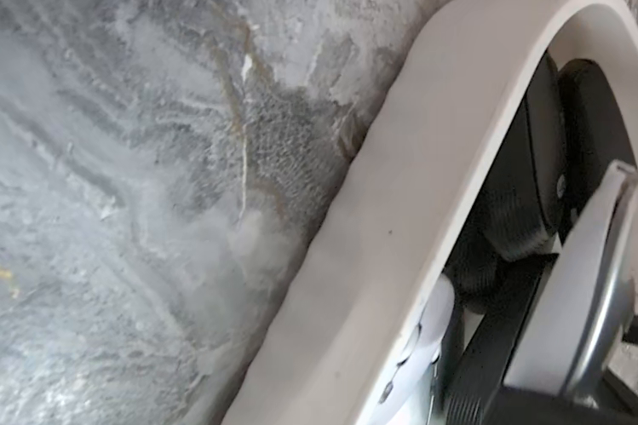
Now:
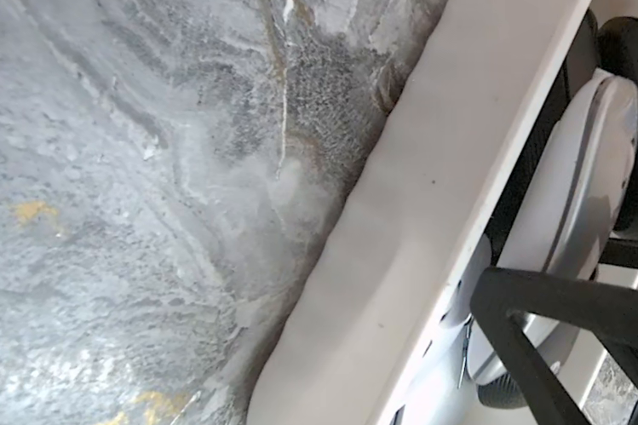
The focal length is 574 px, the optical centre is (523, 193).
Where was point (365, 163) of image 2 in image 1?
[328, 209]
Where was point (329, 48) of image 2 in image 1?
[289, 102]
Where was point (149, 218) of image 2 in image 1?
[106, 275]
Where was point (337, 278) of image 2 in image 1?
[298, 326]
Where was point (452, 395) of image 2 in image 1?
out of view
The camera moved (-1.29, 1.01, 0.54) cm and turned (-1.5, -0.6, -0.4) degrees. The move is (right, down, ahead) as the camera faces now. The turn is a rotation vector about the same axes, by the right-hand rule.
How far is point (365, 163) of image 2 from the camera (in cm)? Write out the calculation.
In image 1: (328, 209)
Lens distortion: small
With the camera's turn undone = (328, 209) rotated by (1.5, 0.6, 0.4) degrees = (335, 193)
Shift in x = 335 - 365 = -30 px
Pixels from centre = 335 - 523 = -188 px
Depth = (focal length * move right - pixels from centre * move ahead) / shift = (574 * (-1.29) - (-188) * 0.54) / (-30) = (-740.46 - (-101.52)) / (-30) = -638.94 / (-30) = 21.3 cm
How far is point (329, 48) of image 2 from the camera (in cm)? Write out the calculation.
In image 1: (289, 102)
Lens distortion: small, but non-square pixels can throw off triangulation
Estimated depth ~ 18.5 cm
